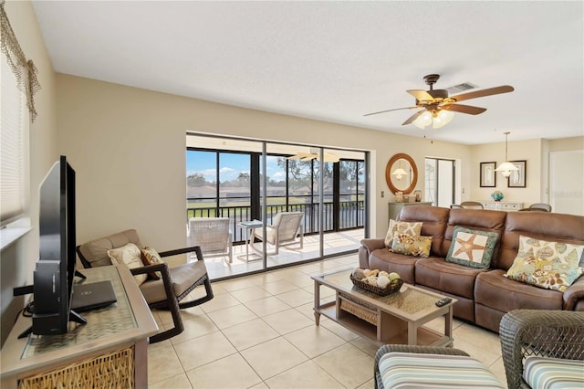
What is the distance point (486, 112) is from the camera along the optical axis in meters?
4.43

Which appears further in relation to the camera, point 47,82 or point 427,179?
point 427,179

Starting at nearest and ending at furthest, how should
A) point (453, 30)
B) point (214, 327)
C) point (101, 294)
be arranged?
point (101, 294) < point (453, 30) < point (214, 327)

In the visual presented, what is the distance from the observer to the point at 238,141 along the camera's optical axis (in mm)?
4234

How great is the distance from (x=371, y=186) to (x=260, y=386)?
4558 millimetres

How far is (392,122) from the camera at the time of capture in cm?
510

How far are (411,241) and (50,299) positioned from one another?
11.2 ft

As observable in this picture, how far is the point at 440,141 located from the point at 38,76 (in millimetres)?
7562

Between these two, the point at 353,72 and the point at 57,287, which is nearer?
the point at 57,287

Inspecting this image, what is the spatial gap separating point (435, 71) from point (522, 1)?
1.06 meters

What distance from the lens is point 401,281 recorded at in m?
2.31

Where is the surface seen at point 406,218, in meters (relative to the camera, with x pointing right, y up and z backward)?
(1.64, -0.35, -3.97)

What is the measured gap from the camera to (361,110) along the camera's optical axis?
14.1 feet

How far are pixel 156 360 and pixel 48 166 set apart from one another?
1.91 metres

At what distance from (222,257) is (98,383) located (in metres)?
3.37

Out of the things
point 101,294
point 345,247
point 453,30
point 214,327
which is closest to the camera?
point 101,294

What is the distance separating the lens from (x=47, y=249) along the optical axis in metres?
1.16

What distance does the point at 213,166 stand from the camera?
427 cm

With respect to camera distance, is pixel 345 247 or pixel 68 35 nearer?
pixel 68 35

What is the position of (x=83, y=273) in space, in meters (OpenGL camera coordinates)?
(-1.49, -0.57, -1.98)

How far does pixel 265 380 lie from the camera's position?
6.33 ft

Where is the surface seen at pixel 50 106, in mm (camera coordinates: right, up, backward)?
(-2209, 806, -2533)

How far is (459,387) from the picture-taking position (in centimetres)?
120
